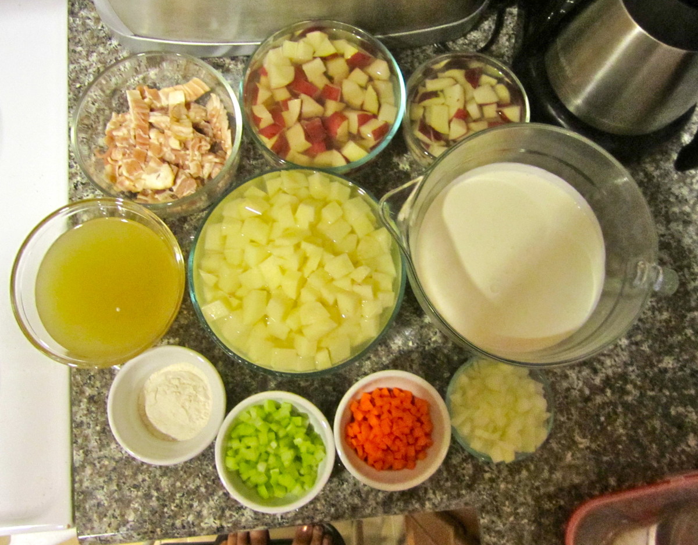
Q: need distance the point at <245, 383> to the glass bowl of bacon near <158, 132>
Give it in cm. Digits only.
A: 22.9
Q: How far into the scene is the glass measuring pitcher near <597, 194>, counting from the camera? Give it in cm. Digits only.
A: 49.7
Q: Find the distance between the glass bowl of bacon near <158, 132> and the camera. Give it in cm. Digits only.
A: 55.8
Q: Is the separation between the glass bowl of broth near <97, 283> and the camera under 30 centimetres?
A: no
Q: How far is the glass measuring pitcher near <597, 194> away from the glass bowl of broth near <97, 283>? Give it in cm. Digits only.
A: 40.6
